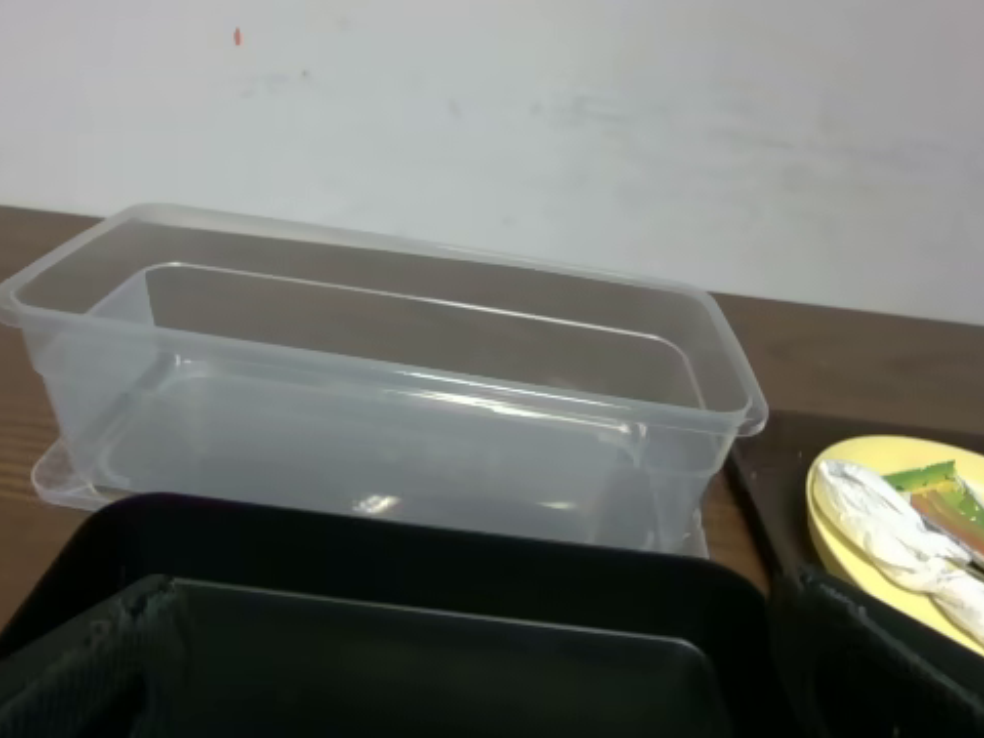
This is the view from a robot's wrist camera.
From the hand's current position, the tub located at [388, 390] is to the left.
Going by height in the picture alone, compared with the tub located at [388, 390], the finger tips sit lower.
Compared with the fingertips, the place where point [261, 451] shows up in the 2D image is higher.
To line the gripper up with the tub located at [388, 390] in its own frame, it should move 33 mm left and 49 mm down.
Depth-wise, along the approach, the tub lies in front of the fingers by 159 mm.
